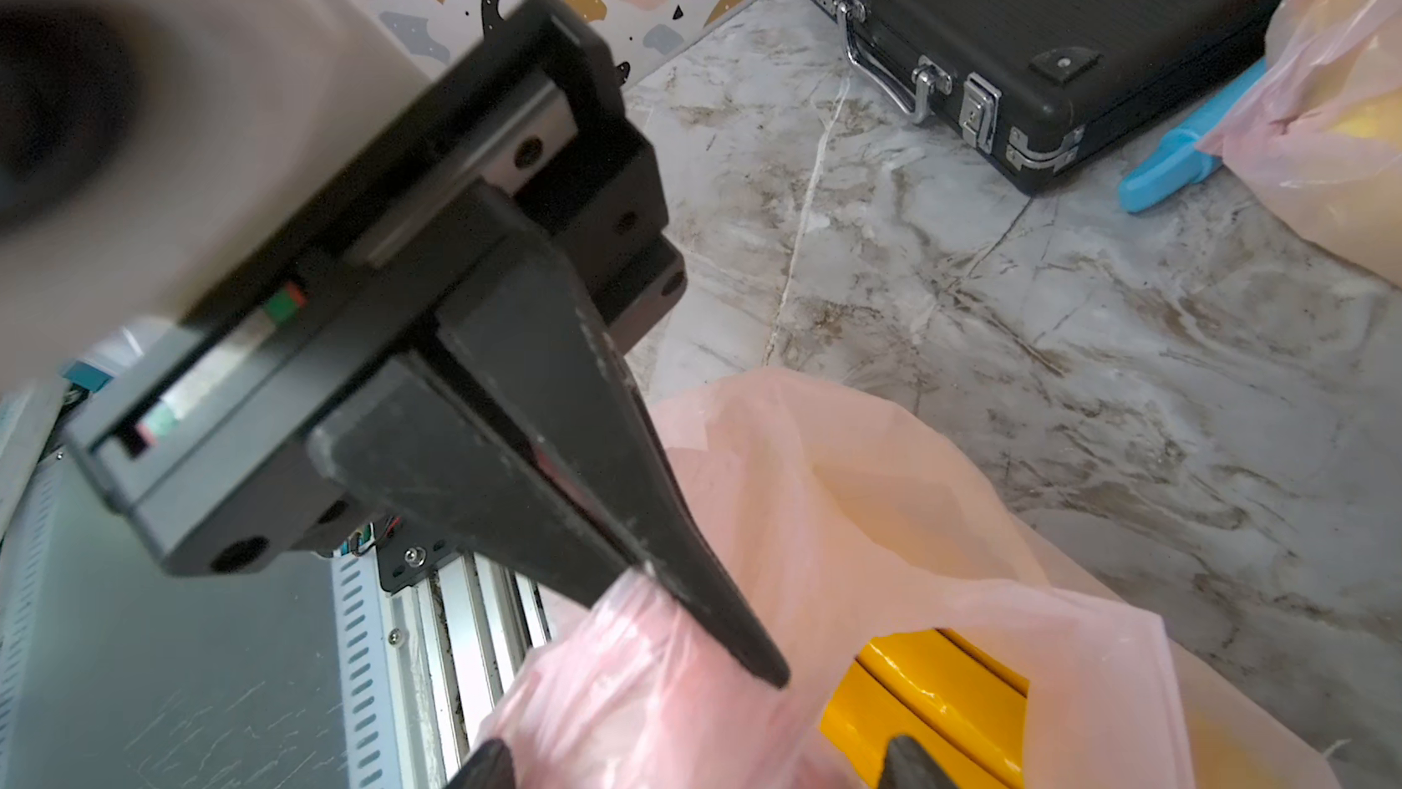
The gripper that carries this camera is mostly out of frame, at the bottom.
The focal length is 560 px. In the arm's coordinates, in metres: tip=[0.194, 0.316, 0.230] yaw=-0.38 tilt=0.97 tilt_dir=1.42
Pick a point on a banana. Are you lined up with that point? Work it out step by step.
Banana: pixel (933, 696)
Where the gripper would land if lowered straight down: (702, 768)
Gap right in the picture ~ 0.047 m
Gap up in the picture ~ 0.024 m
Picture right, in the arm's axes = (cos(yaw), sin(yaw)) = (cos(-0.38), sin(-0.38)) = (0.929, -0.371)
Picture up, in the arm's axes = (-sin(yaw), cos(yaw)) = (0.371, 0.929)
Move = gap right * picture right + gap up * picture up = 0.047 * (0.929, -0.371) + 0.024 * (0.371, 0.929) = (0.053, 0.005) m
New position = tip + move = (0.194, 0.316) + (0.053, 0.005) = (0.247, 0.321) m
Length of the move = sqrt(0.053**2 + 0.005**2) = 0.053 m
Lined up (within 0.02 m)? 0.053 >= 0.02, so no
